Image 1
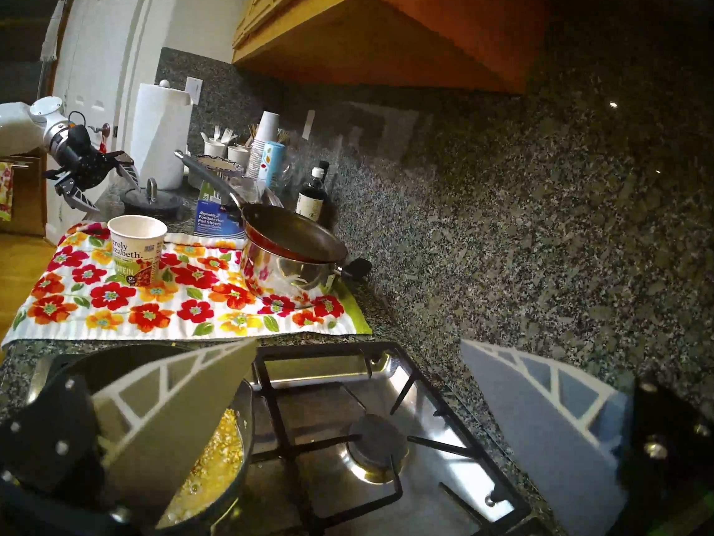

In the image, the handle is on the left.
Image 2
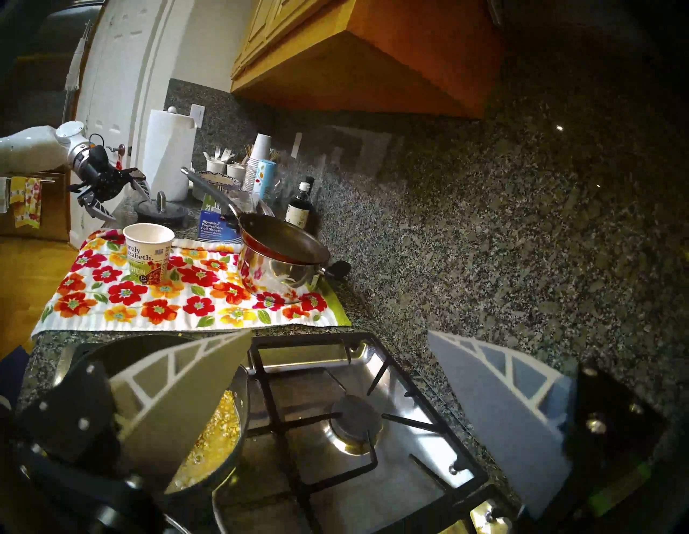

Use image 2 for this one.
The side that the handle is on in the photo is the left.
